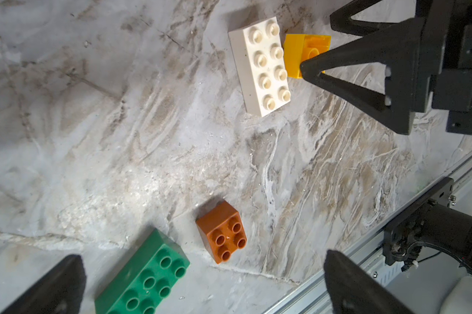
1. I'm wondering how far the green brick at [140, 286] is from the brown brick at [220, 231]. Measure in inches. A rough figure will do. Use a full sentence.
The green brick at [140, 286] lies at a distance from the brown brick at [220, 231] of about 3 in.
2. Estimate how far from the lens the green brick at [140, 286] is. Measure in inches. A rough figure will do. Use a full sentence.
The green brick at [140, 286] has a depth from the camera of 7 in.
